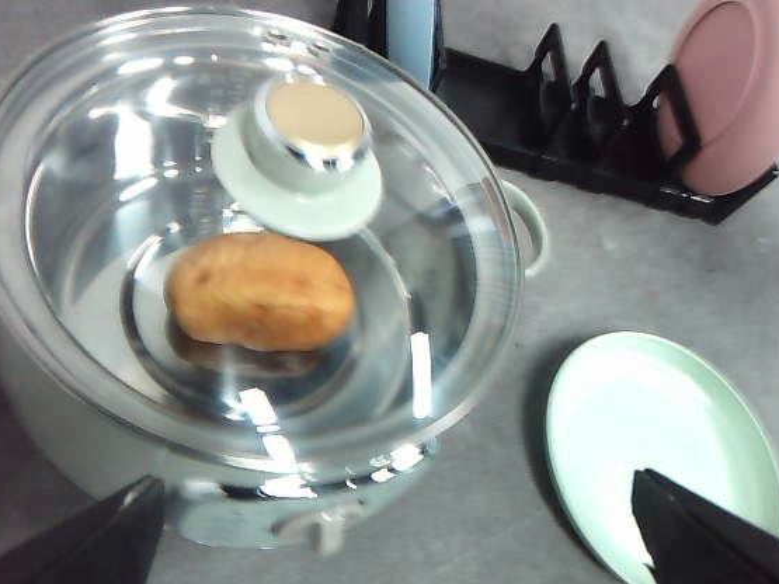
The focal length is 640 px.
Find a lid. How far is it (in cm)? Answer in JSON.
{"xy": [96, 183], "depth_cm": 32.4}
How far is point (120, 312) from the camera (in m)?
0.347
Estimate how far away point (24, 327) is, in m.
0.231
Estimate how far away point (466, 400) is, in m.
0.285
